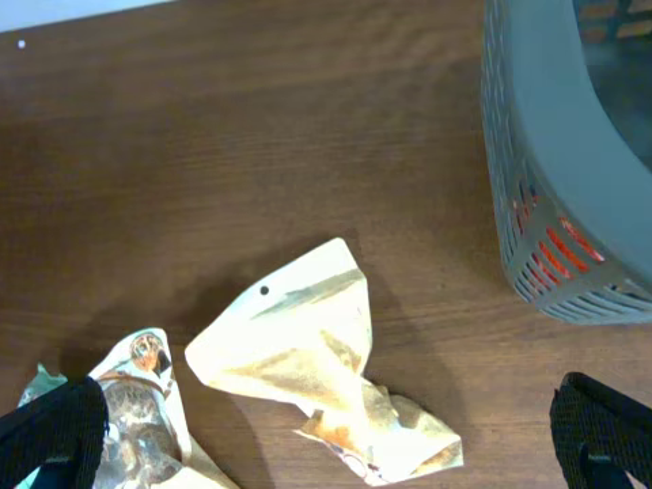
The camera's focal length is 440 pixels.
[request] Check the photo: how much farther is point 338,326 than point 621,266, in millimeters? A rough figure will do.
[reply] 247
